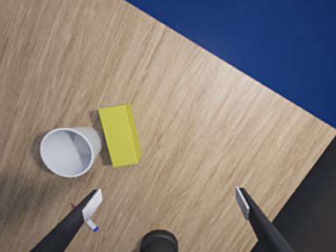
measured depth of the cup at x=71, y=150	384 millimetres.
the spot at pixel x=304, y=155 depth	385 millimetres.
the spot at pixel x=261, y=59 camera distance	1218 millimetres.
the pen at x=90, y=223 observed depth	423 millimetres.
3D distance between the pen at x=90, y=223 and the cup at x=71, y=150	177 millimetres.
depth order the block at x=121, y=134 vs the spot at pixel x=121, y=167 - farther	The spot at pixel x=121, y=167.
closer: the spot at pixel x=170, y=80 or the spot at pixel x=297, y=69	The spot at pixel x=170, y=80.
the spot at pixel x=61, y=184 camera distance	419 millimetres.
